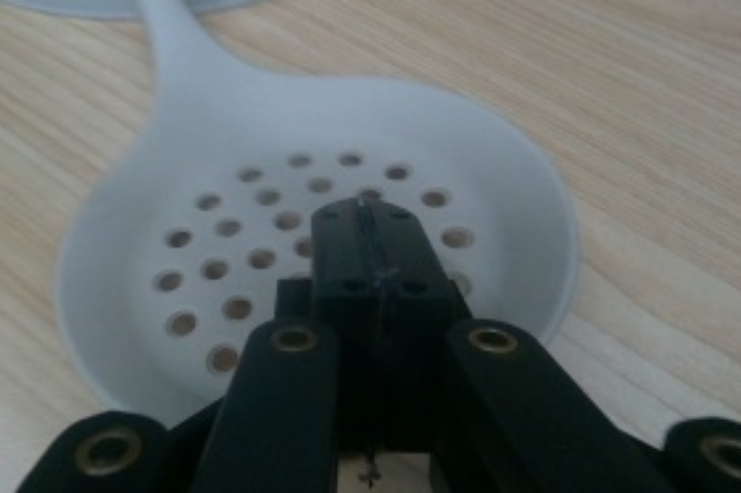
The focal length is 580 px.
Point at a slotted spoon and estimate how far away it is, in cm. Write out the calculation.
Pixel: (267, 143)
Edge pixels: (120, 163), (569, 201)
Apparent span = sqrt((569 - 120)^2 + (201 - 163)^2) = 451 px
True span ≈ 11.8 cm
Depth = focal length * true span / apparent span = 580 * 11.8 / 451 = 15.2 cm
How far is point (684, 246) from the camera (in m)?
0.149
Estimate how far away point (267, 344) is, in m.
0.073
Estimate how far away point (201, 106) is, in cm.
16.0
